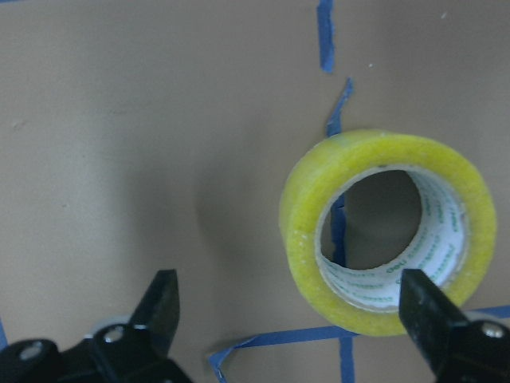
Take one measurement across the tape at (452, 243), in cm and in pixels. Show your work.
Physical size ≈ 11.2 cm
Opposite edges: (369, 335), (401, 134)
Size in pixels = √((401 − 369)² + (335 − 134)²) = 204 px
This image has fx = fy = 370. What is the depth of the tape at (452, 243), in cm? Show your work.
Depth = focal length × physical size ÷ size in pixels = 370 × 11.2 ÷ 204 = 20.3 cm
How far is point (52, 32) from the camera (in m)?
0.212
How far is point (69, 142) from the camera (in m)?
0.226
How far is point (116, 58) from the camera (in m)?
0.216
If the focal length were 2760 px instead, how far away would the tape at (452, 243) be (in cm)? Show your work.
Depth = focal length × physical size ÷ size in pixels = 2760 × 11.2 ÷ 204 = 151.5 cm
